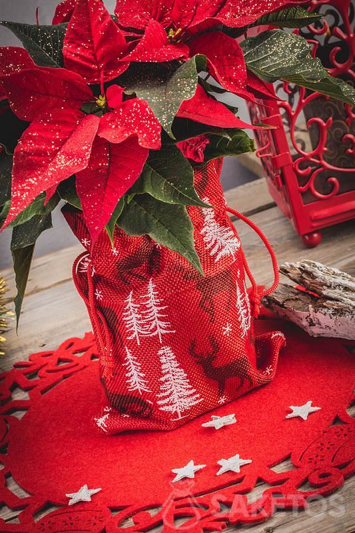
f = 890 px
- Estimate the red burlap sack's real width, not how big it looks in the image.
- 14.1 centimeters
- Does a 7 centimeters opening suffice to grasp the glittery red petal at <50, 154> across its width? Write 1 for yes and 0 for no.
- 1
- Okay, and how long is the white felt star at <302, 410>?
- 2.4 centimeters
